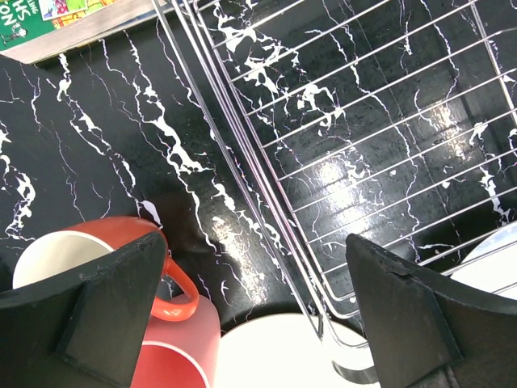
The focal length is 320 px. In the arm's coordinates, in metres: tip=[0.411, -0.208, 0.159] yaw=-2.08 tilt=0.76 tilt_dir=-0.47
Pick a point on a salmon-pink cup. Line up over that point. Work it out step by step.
Salmon-pink cup: at (170, 367)
Going straight down, the gripper lands at: (263, 201)
Error right in the picture ≈ -0.079 m
Error up in the picture ≈ -0.142 m
Picture right, in the arm's axes = (cos(yaw), sin(yaw)) = (cos(-2.08), sin(-2.08)) = (-0.487, -0.873)
Picture up, in the arm's axes = (-sin(yaw), cos(yaw)) = (0.873, -0.487)
Move = error right × picture right + error up × picture up = -0.079 × (-0.487, -0.873) + (-0.142) × (0.873, -0.487) = (-0.085, 0.138) m
Goal = tip + move = (0.411, -0.208) + (-0.085, 0.138) = (0.326, -0.070) m
Length of the move = √((-0.085)² + 0.138²) = 0.162 m
Lined up before the move (within 0.02 m)? 0.162 ≥ 0.02, so no
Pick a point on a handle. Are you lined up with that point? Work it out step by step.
Handle: at (170, 311)
Going straight down, the gripper lands at: (263, 201)
Error right in the picture ≈ -0.062 m
Error up in the picture ≈ -0.068 m
Picture right, in the arm's axes = (cos(yaw), sin(yaw)) = (cos(-2.08), sin(-2.08)) = (-0.487, -0.873)
Picture up, in the arm's axes = (-sin(yaw), cos(yaw)) = (0.873, -0.487)
Move = error right × picture right + error up × picture up = -0.062 × (-0.487, -0.873) + (-0.068) × (0.873, -0.487) = (-0.029, 0.087) m
Goal = tip + move = (0.411, -0.208) + (-0.029, 0.087) = (0.382, -0.121) m
Length of the move = √((-0.029)² + 0.087²) = 0.092 m
Lined up (within 0.02 m)? 0.092 ≥ 0.02, so no
